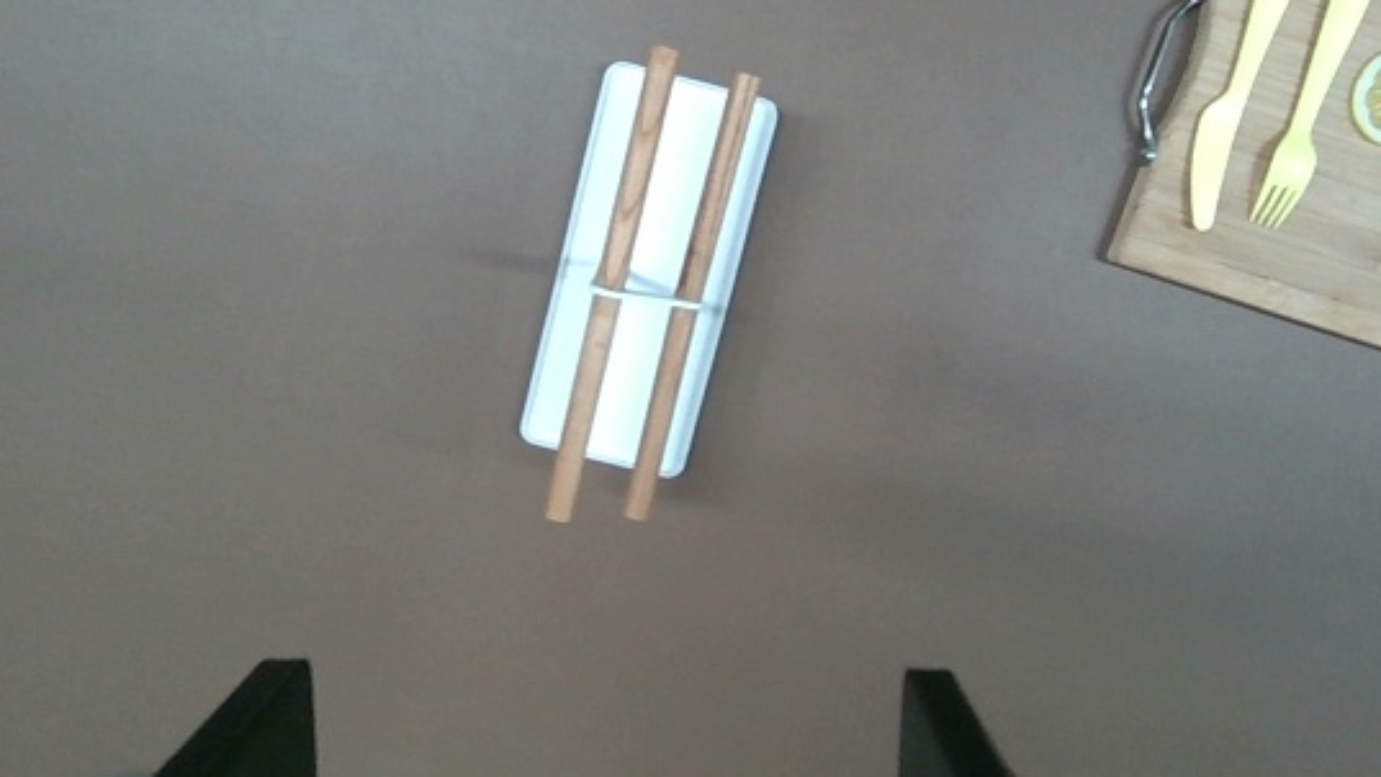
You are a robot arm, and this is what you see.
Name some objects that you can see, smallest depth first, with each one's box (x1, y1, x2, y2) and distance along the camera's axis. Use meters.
- wooden stick: [625, 72, 759, 522]; 0.500 m
- white rectangular tray: [519, 62, 777, 479]; 0.581 m

